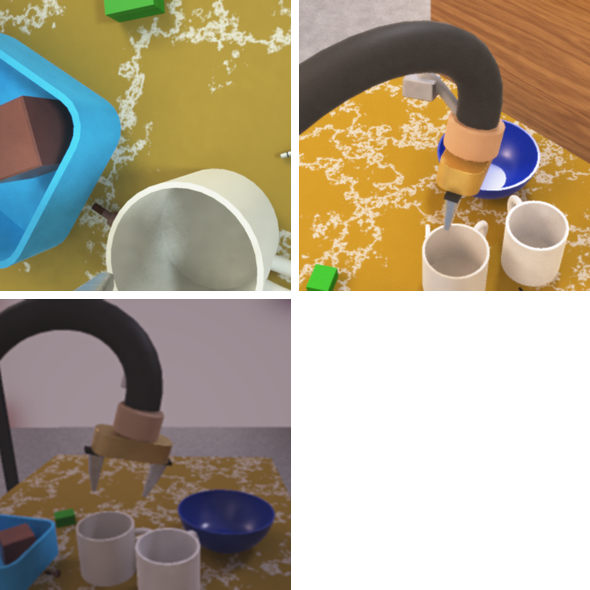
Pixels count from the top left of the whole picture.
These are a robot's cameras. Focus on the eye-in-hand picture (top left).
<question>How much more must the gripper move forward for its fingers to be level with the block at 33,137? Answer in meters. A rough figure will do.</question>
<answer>0.11 meters</answer>
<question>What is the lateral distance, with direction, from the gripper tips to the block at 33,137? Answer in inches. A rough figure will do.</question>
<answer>left by 5 inches</answer>
